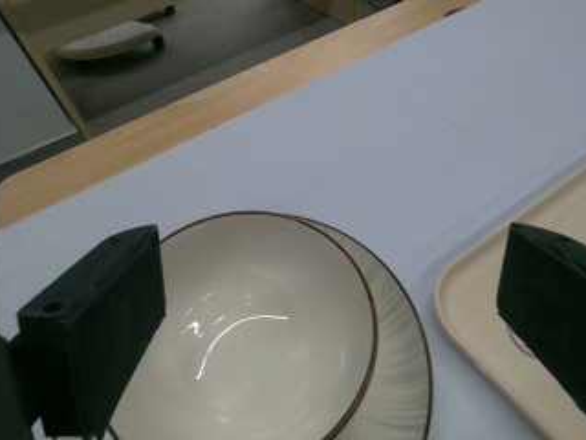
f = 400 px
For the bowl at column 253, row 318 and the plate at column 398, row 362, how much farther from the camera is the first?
The front-to-back separation from the plate at column 398, row 362 back to the bowl at column 253, row 318 is 38 mm.
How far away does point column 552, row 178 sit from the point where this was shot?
The picture puts point column 552, row 178 at a depth of 286 mm.
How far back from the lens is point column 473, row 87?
The depth of point column 473, row 87 is 360 mm.
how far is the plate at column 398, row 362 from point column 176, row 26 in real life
From point column 176, row 26 to the plate at column 398, row 362 it is 2079 mm.
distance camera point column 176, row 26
The scene depth at point column 176, row 26 is 1909 mm.
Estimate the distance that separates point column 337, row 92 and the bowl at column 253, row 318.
As the crow flies, point column 337, row 92 to the bowl at column 253, row 318 is 234 mm.
